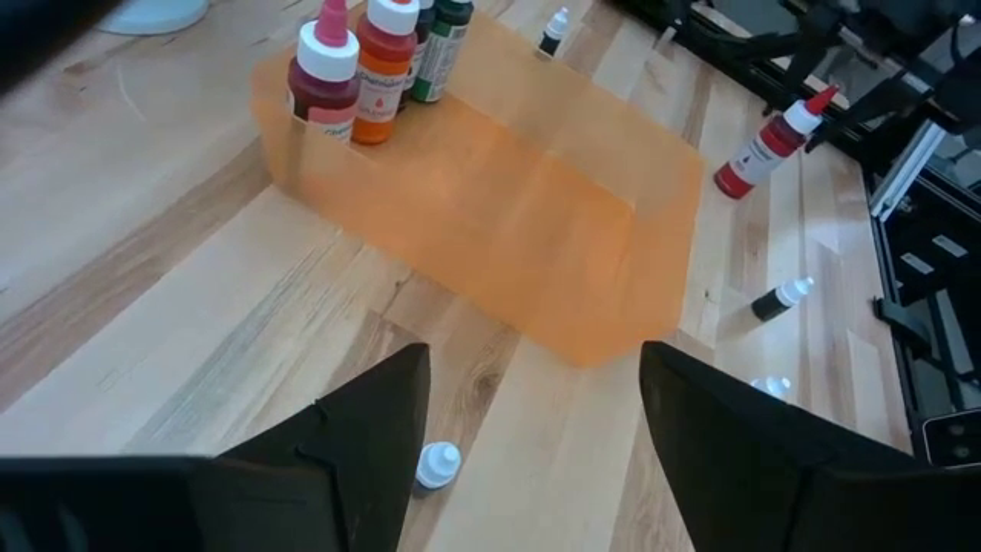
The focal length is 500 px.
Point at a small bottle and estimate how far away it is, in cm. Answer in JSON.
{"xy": [322, 78], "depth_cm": 23.6}
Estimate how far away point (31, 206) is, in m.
0.236
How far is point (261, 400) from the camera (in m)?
0.229
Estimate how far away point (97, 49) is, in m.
0.298
